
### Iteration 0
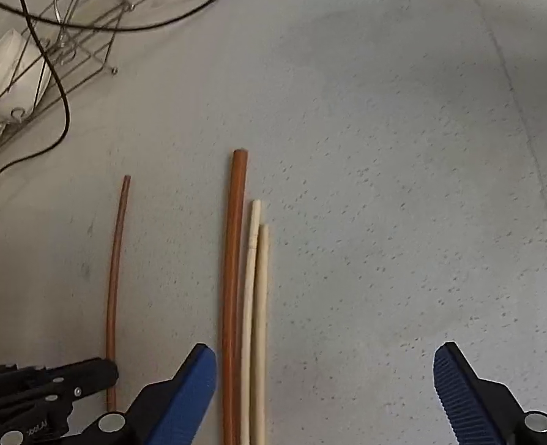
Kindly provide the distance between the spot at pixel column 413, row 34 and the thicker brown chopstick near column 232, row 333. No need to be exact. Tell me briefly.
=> I get 20 cm.
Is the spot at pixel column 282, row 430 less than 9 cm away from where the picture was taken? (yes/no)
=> no
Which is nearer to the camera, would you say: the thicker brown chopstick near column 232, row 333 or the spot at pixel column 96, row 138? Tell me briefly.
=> The thicker brown chopstick near column 232, row 333 is closest.
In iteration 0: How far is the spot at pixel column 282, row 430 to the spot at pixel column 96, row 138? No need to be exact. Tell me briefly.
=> My estimate is 27 cm.
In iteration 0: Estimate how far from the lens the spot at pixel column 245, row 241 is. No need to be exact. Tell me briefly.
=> Its depth is about 21 cm.

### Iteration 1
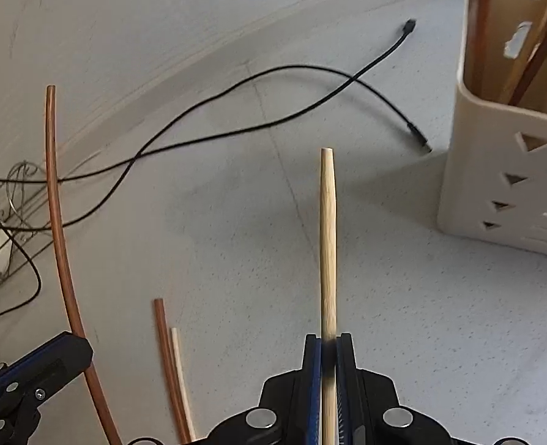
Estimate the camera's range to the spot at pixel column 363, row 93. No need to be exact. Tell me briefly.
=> 34 cm.
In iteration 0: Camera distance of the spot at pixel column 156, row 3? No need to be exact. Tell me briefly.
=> It's roughly 32 cm from the lens.
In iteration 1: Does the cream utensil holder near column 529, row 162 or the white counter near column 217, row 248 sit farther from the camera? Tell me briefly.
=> That's the white counter.
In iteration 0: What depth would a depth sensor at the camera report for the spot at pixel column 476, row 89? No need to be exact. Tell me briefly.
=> Somewhere near 17 cm.
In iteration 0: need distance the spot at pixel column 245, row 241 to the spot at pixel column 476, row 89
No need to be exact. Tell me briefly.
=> About 15 cm, straight-line.
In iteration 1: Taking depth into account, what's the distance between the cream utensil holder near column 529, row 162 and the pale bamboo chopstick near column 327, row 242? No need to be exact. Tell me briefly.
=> The distance is about 10 cm.
